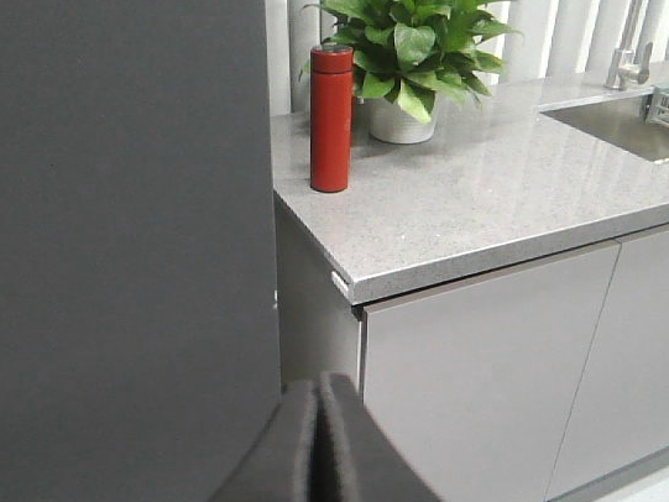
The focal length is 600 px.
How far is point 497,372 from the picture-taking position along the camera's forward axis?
1023 millimetres

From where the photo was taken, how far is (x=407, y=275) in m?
0.81

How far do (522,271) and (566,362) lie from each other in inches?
11.03

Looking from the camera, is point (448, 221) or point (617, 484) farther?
point (617, 484)

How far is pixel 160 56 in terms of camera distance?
50.0cm

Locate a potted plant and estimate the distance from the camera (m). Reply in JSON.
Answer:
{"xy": [407, 47], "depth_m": 0.967}

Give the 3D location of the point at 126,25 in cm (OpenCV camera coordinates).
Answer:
(-16.5, -17.9, 47.9)

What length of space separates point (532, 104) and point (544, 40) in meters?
0.21

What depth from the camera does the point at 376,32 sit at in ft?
3.32

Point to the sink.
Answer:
(636,120)

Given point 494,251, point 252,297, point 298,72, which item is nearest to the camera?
point 252,297

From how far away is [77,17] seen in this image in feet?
1.51

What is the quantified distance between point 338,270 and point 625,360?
680 millimetres

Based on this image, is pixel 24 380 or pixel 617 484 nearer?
pixel 24 380

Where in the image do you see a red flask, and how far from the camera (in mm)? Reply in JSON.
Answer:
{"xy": [333, 118], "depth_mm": 921}

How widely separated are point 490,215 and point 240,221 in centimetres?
46.4

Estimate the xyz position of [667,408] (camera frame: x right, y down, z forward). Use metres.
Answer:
(0.731, 0.347, 1.365)

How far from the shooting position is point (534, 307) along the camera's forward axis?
96.8cm

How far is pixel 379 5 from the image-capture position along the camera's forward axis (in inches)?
40.24

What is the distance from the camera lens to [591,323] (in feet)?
3.49
